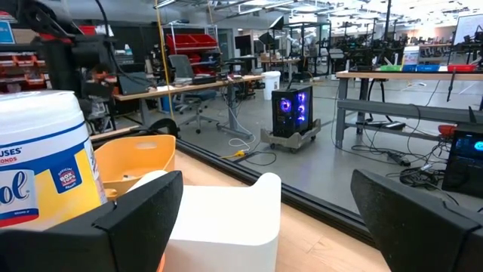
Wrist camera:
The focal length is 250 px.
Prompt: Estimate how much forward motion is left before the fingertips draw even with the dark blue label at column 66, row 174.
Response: 5.1 centimeters

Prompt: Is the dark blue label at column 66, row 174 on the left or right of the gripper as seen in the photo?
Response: left

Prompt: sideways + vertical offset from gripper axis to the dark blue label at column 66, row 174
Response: 13.2 centimeters left, 2.7 centimeters down

